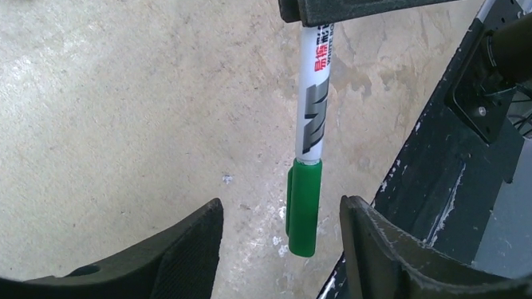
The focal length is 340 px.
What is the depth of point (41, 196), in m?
0.17
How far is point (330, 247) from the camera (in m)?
0.24
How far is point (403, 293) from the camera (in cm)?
6.7
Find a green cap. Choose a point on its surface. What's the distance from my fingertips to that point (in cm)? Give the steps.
Where the fingertips would meet: pixel (287, 202), depth ≈ 14.8 cm
Green cap: pixel (304, 180), depth ≈ 12.4 cm
Forward = object depth - fingertip depth = 12.4 - 14.8 = -2.4 cm
Right of the fingertips ≈ 0.7 cm
Down from the fingertips ≈ -1.2 cm
Straight-line distance = sqrt(forward^2 + right^2 + down^2) = sqrt((-2.4)^2 + 0.7^2 + (-1.2)^2) = 2.8 cm
